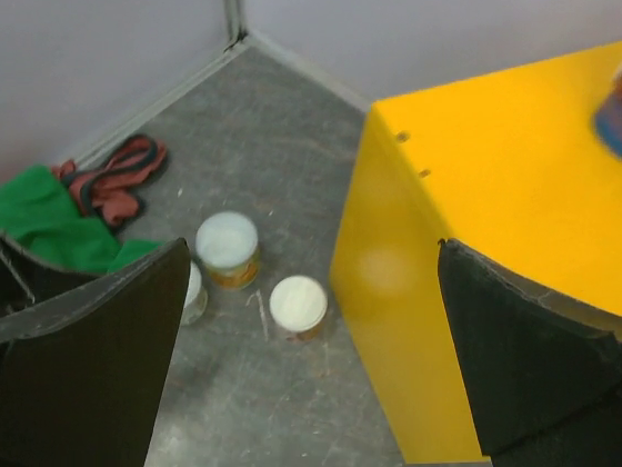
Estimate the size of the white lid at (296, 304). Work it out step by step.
Real size ≈ 6.7 cm
Edge pixels: (270, 304), (327, 304)
Size in the image = 327 - 270 = 57 px
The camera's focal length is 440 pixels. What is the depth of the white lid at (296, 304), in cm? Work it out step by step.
Distance from the camera = focal length × real size / size in the image = 440 × 6.7 / 57 = 51.7 cm
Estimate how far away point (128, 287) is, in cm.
10.2
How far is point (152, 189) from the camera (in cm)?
66.5
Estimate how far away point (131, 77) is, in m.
0.756
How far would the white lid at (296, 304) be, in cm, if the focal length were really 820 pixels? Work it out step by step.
Distance from the camera = focal length × real size / size in the image = 820 × 6.7 / 57 = 96.4 cm
